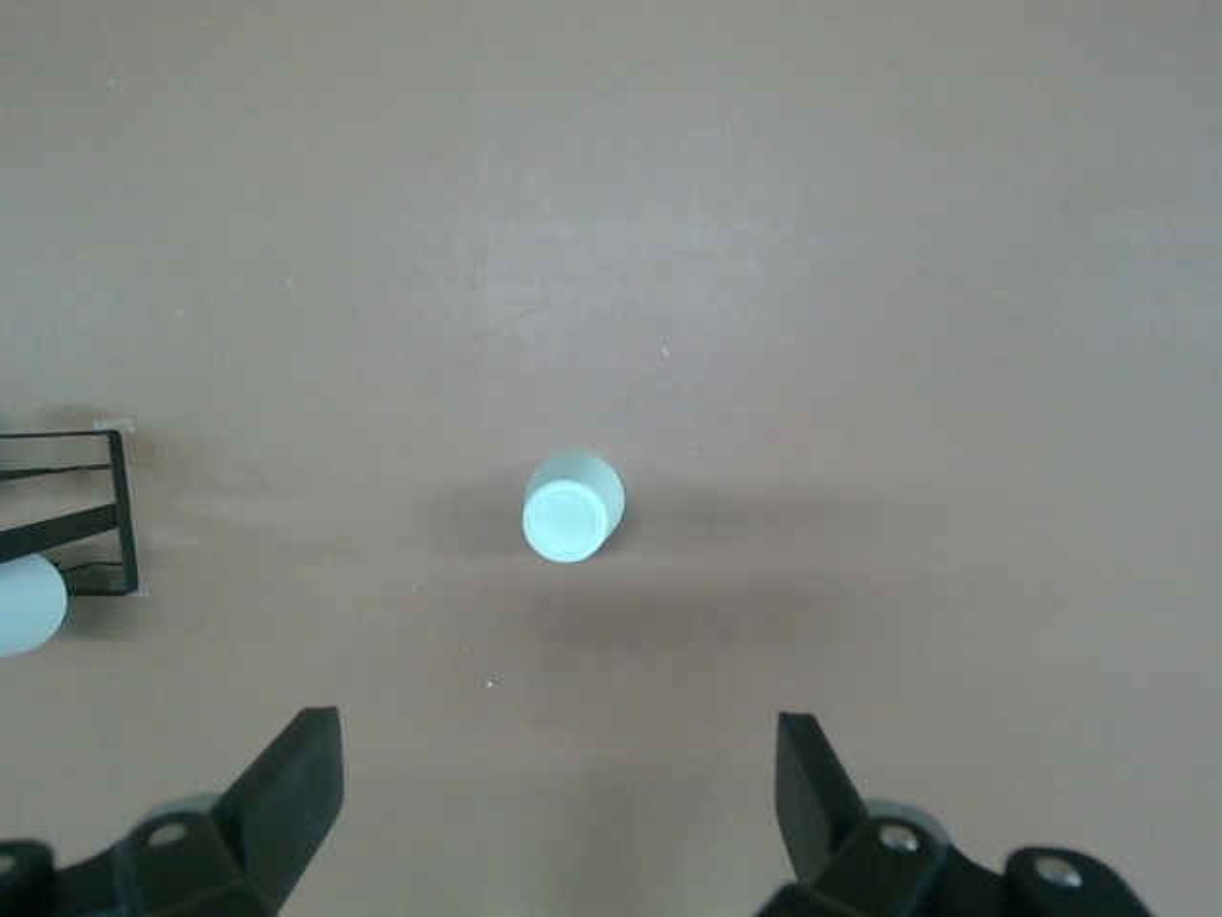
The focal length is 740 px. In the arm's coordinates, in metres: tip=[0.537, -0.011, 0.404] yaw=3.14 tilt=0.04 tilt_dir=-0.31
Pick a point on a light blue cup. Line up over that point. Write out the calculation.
Light blue cup: at (575, 491)
Where the gripper would land: (614, 489)
Gap right in the picture ~ -0.024 m
Gap up in the picture ~ 0.006 m
Picture right, in the arm's axes = (cos(yaw), sin(yaw)) = (cos(3.14), sin(3.14)) = (-1.000, 0.002)
Picture up, in the arm's axes = (-sin(yaw), cos(yaw)) = (-0.002, -1.000)
Move = gap right * picture right + gap up * picture up = -0.024 * (-1.000, 0.002) + 0.006 * (-0.002, -1.000) = (0.024, -0.006) m
Target = tip + move = (0.537, -0.011) + (0.024, -0.006) = (0.561, -0.017) m
Length of the move = sqrt(0.024**2 + (-0.006)**2) = 0.025 m
Already lined up (within 0.02 m)? 0.025 >= 0.02, so no
